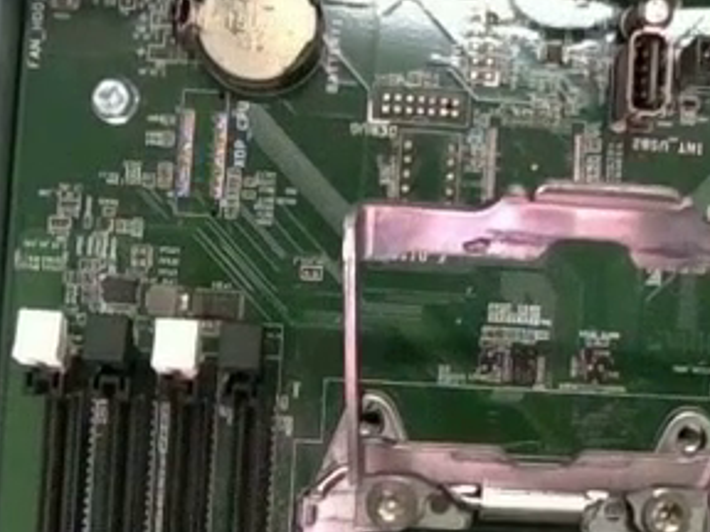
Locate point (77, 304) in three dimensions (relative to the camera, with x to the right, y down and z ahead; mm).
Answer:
(-46, 7, 174)

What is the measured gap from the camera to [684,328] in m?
0.167

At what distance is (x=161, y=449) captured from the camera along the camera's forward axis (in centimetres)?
16.9

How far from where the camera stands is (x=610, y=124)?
6.65 inches

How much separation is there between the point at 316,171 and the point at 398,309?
28mm

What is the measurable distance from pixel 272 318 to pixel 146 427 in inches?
1.07

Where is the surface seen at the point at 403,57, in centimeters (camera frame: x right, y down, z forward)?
(0.9, -3.6, 17.2)

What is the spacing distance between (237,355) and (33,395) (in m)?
0.034

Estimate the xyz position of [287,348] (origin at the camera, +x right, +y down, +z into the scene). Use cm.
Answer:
(-1.1, 1.4, 17.1)

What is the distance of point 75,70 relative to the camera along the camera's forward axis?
0.175 metres

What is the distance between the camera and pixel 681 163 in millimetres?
168

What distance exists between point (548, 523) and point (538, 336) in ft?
0.105

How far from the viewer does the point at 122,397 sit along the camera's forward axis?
6.47 inches

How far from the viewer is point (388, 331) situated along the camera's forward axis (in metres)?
0.170

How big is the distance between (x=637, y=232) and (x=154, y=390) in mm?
86

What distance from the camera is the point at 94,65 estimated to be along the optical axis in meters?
0.175

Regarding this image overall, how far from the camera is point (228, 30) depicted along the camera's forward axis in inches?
6.62

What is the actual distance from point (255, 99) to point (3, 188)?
4.5 centimetres
